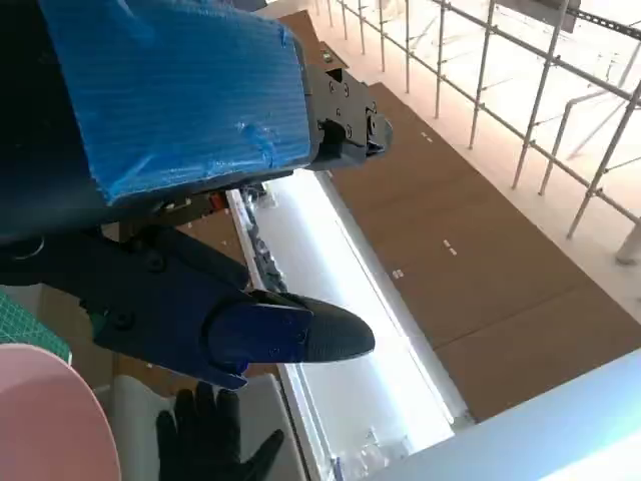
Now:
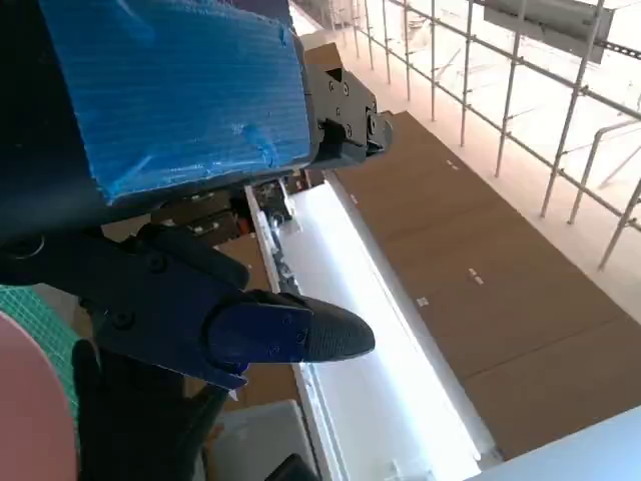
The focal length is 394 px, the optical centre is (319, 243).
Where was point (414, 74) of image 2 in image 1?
[388, 44]
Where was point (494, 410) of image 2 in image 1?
[467, 376]
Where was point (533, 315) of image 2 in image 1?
[504, 283]
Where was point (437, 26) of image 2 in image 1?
out of view
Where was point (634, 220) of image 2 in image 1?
[601, 190]
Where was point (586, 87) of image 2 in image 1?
[558, 57]
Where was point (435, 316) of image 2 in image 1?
[410, 286]
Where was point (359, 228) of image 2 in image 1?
[334, 202]
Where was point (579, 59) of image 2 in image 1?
[551, 29]
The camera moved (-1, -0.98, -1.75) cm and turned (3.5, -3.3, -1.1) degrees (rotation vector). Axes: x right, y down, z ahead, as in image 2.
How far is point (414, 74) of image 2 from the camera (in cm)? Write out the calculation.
Same point in image 1: (388, 44)
Lens distortion: small
Corrected for the turn = (388, 44) rotated by (-3.5, 3.3, 1.1) degrees = (413, 73)
Shift in x = 413 - 414 = -1 px, too small to triangulate
Depth ≈ 429.4 cm
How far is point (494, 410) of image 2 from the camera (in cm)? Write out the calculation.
Same point in image 1: (467, 376)
Lens distortion: small
Corrected for the turn = (467, 376) rotated by (-3.5, 3.3, 1.1) degrees = (494, 410)
Shift in x = 494 - 494 = 0 px, too small to triangulate
Depth ≈ 186.1 cm
